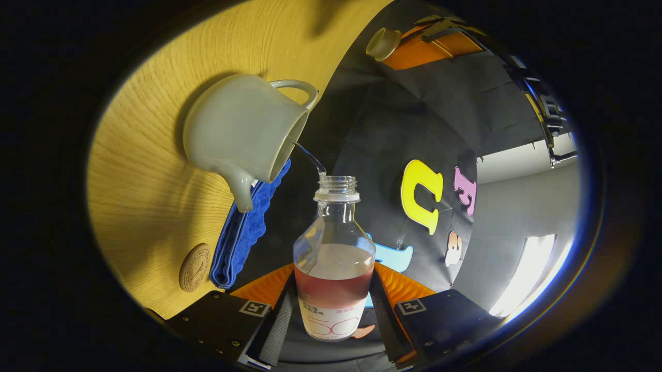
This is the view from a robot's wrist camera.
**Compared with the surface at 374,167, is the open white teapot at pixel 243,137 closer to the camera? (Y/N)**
Y

